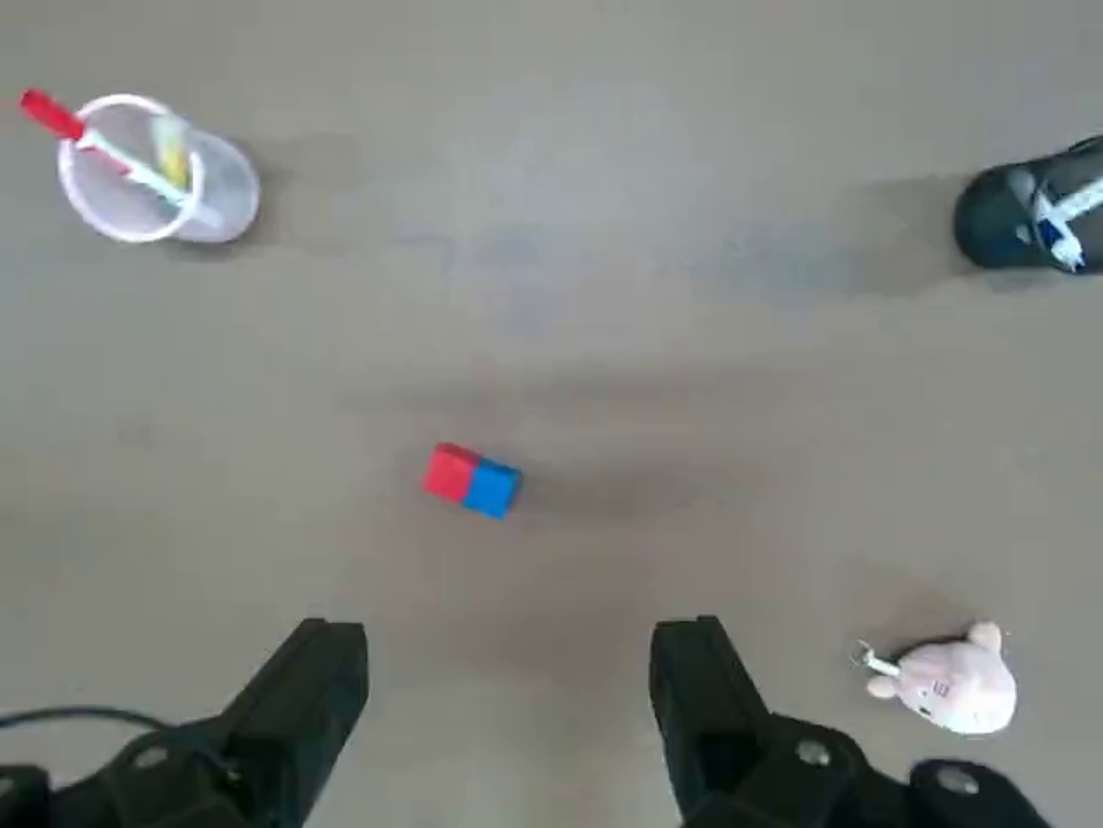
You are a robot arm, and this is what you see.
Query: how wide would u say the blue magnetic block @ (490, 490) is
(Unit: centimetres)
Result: Roughly 3.6 cm.
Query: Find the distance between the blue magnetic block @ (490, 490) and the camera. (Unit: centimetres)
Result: About 54.0 cm.
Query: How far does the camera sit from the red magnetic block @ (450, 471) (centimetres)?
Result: That's 53.9 cm.
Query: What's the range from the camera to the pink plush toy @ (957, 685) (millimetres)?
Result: Roughly 556 mm.
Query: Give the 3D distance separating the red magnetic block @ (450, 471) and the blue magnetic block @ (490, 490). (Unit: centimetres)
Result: My estimate is 3.5 cm.
